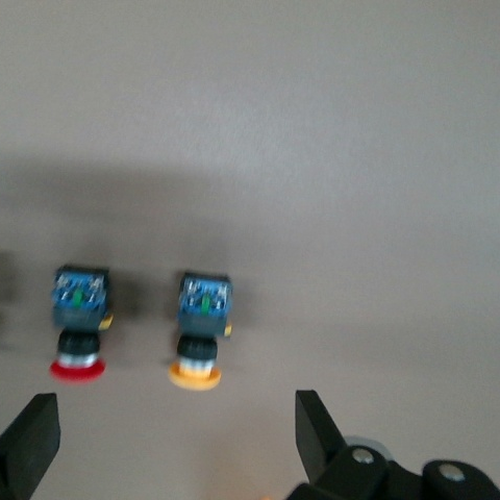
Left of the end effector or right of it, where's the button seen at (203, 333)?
Right
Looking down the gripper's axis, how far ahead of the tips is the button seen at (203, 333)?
0.117 m
